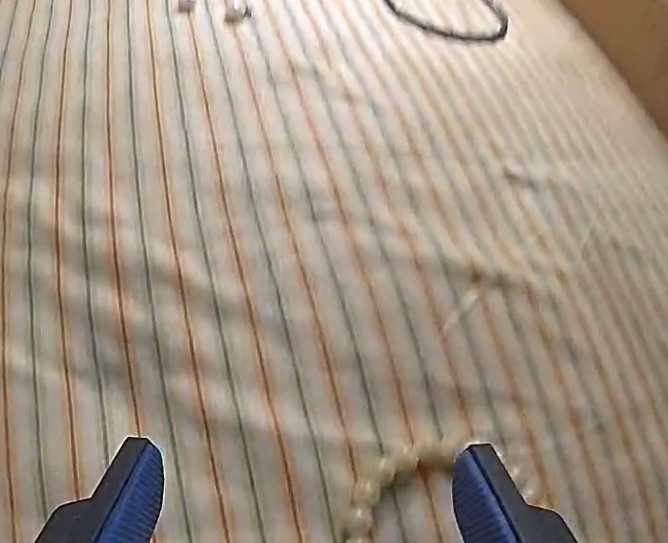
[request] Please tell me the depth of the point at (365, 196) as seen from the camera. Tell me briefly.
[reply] The z-distance from the camera to the point at (365, 196) is 7.8 inches.
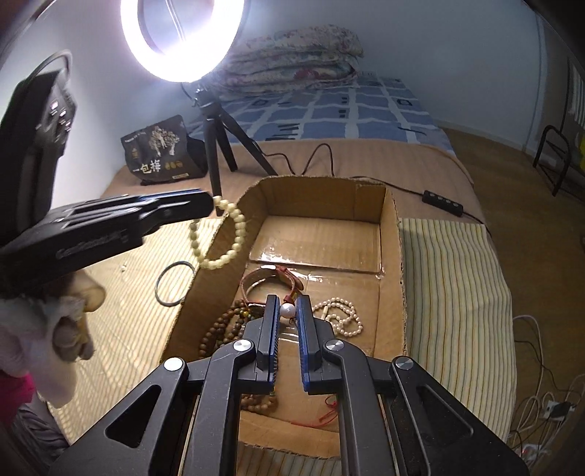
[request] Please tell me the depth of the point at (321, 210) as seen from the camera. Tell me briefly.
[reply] The z-distance from the camera to the point at (321, 210) is 11.0 inches.
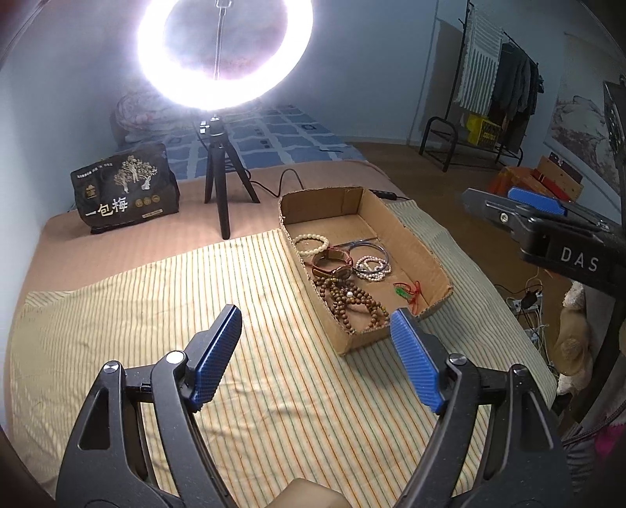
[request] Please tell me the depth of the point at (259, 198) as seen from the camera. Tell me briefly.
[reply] The z-distance from the camera to the point at (259, 198) is 19.3 inches.
